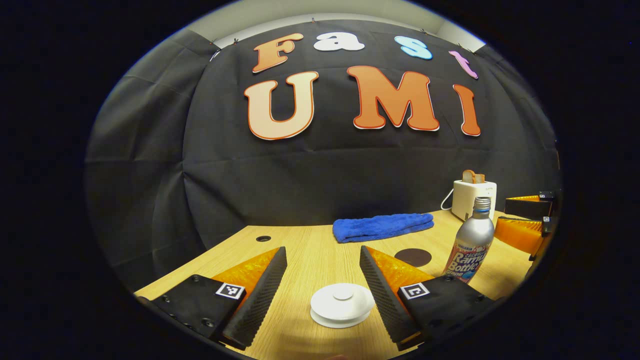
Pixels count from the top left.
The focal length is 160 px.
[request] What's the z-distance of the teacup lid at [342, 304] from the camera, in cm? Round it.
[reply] Looks like 15 centimeters.
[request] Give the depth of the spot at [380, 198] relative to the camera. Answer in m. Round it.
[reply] Somewhere near 0.58 meters.
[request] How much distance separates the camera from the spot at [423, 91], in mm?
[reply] Looks like 429 millimeters.
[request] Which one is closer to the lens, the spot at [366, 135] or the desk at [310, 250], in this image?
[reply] The desk at [310, 250] is nearer.
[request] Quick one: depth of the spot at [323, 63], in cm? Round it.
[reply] It's 47 centimeters away.
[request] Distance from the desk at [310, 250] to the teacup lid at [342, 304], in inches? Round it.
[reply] About 12 inches apart.
